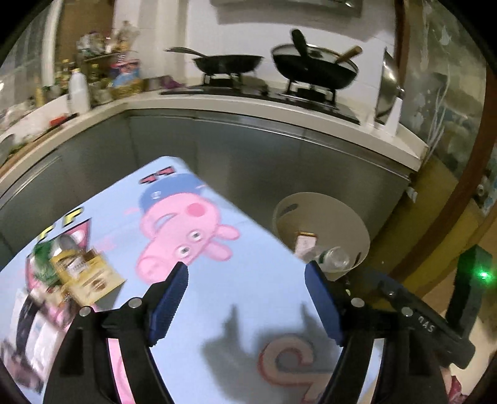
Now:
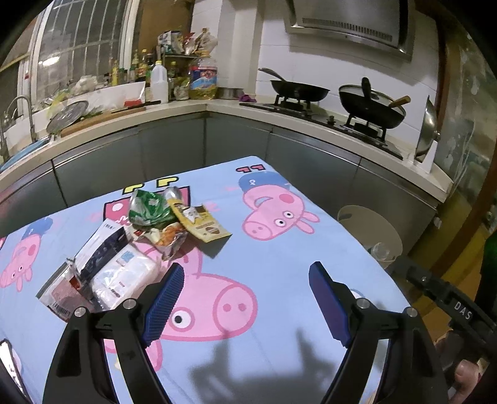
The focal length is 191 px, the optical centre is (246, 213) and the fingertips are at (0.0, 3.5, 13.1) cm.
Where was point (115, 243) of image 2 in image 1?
[28, 313]
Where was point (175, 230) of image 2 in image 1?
[65, 291]
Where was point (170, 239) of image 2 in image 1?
[64, 303]
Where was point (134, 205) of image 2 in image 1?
[35, 264]
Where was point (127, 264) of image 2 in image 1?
[41, 334]
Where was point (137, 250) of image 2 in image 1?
[46, 316]
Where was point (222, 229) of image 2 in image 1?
[113, 276]
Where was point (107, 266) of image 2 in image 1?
[29, 338]
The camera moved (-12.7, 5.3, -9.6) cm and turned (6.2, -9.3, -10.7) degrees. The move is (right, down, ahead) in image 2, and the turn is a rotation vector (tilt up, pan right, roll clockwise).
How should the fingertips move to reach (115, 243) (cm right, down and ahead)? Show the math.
Same point in image 1: (28, 313)
Lens distortion: too large to triangulate
Depth by eye ~ 23.0 cm
Right of the camera ~ -19.3 cm
Down from the camera ~ 4.4 cm
Offset = (right, down, depth) - fingertips = (-19.3, 4.4, 23.0) - (0.0, 3.5, 13.1) = (-19.3, 0.9, 9.9) cm
Is that point where the fingertips would close? no
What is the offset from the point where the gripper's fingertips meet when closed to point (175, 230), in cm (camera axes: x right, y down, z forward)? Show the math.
Same point in image 1: (65, 291)
Lens distortion: too large to triangulate
Depth by eye ~ 28.1 cm
Right of the camera ~ -11.0 cm
Down from the camera ~ 2.6 cm
Offset = (right, down, depth) - fingertips = (-11.0, 2.6, 28.1) - (0.0, 3.5, 13.1) = (-11.0, -0.9, 15.0) cm
Is that point where the fingertips would close? no
